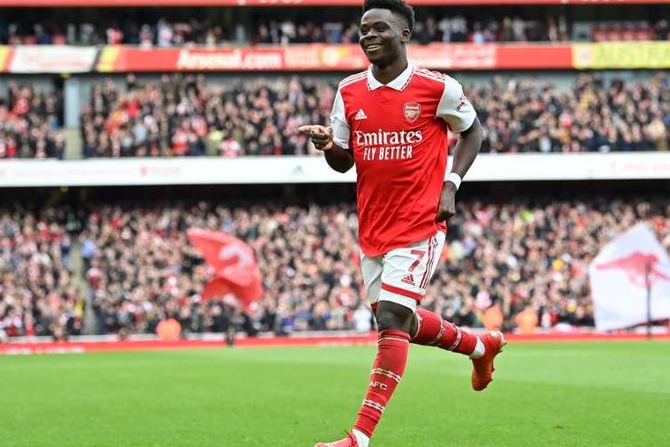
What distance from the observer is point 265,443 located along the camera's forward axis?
912 cm

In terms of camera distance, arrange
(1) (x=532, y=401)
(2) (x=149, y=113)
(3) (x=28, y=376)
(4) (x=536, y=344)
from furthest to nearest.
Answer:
(2) (x=149, y=113), (4) (x=536, y=344), (3) (x=28, y=376), (1) (x=532, y=401)

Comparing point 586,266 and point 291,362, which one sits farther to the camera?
point 586,266

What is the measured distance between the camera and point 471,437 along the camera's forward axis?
9.11m

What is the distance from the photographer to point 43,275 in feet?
120

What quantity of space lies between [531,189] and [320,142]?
35717 mm

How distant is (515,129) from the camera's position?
134 ft

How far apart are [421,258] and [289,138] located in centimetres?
3345

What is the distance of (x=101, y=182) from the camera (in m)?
39.6

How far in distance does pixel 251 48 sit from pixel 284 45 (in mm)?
1251

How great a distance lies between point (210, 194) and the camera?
138 ft

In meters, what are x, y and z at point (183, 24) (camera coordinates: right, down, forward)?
(-5.36, -7.07, 44.06)

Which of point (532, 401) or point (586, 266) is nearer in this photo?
point (532, 401)

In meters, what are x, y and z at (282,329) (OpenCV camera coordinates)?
(-1.49, 3.00, 35.22)

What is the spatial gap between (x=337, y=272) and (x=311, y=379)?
18601mm

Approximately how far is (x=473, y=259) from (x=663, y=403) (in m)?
25.7

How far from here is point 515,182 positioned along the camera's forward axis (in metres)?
42.5

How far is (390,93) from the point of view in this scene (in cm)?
751

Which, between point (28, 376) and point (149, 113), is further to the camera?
point (149, 113)

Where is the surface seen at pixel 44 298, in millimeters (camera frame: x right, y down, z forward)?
(-8341, 2152, 35672)

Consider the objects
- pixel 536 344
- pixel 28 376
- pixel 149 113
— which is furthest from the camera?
pixel 149 113

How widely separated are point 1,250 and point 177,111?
763 cm

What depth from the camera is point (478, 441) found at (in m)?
8.84
